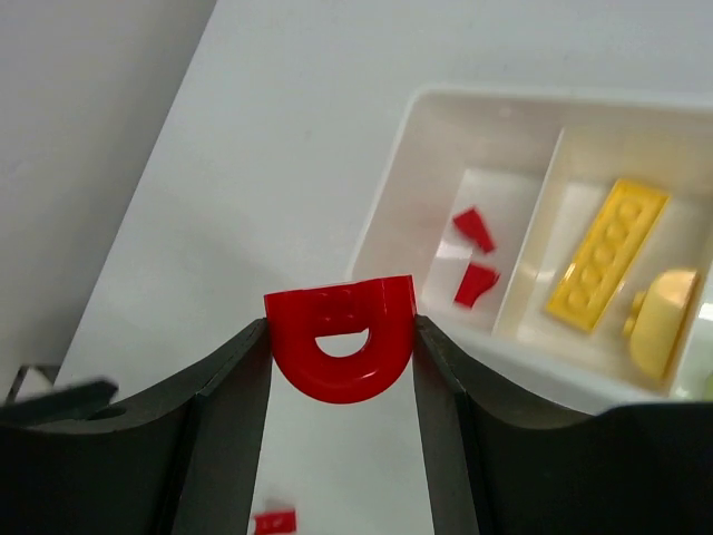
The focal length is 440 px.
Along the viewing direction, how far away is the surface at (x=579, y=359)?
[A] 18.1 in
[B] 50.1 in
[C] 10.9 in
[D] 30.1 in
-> C
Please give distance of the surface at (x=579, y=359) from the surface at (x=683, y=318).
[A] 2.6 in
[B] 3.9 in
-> A
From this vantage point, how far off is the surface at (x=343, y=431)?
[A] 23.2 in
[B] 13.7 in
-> B
